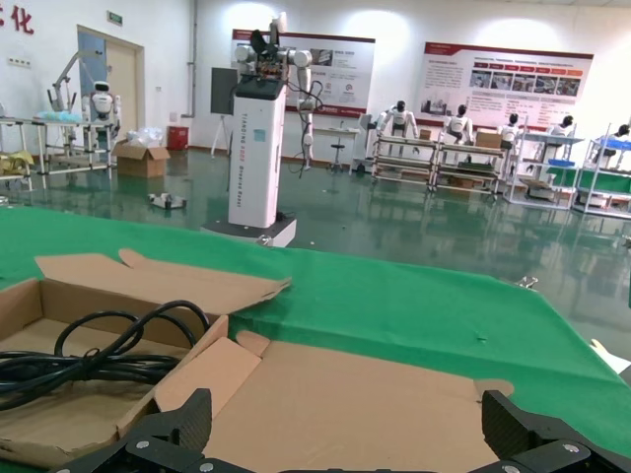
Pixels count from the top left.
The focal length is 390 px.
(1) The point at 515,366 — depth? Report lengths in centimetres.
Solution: The point at 515,366 sits about 48.3 cm away.
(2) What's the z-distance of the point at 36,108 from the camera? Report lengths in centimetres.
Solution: Looks like 482.4 cm.
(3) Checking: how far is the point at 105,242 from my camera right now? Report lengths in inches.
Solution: 28.8 in, roughly.
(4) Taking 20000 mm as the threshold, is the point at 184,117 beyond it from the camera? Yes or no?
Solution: No.
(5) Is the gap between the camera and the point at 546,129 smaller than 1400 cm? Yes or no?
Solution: Yes.
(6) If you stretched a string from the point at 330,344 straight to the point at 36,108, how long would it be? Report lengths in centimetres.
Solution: About 588.8 cm.
